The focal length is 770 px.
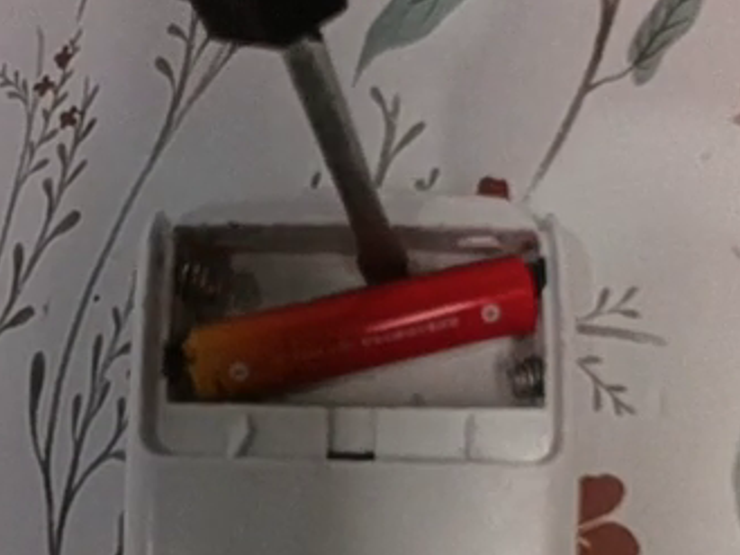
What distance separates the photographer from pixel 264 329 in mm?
88

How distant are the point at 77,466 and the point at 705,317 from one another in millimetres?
97

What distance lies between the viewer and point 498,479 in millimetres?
81

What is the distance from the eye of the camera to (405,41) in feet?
0.380

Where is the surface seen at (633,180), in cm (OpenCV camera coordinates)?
(3.7, -1.4, 10.4)

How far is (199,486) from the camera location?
0.082 m

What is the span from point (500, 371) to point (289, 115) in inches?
2.11

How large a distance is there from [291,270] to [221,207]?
12mm

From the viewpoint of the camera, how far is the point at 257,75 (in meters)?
0.120

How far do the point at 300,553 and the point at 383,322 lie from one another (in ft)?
0.091

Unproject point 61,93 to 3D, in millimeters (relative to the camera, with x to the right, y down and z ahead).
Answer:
(-55, -34, 128)

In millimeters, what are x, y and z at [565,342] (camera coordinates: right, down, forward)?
(23, 8, 89)

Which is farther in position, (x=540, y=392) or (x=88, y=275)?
(x=88, y=275)

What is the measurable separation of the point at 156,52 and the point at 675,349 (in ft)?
0.313

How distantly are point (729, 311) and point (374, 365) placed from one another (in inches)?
1.98

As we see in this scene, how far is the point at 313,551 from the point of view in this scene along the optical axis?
80mm

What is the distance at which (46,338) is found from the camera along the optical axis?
0.119m

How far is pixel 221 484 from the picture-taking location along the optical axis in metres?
0.082

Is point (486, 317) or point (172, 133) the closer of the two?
point (486, 317)

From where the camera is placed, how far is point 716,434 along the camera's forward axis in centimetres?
9.5
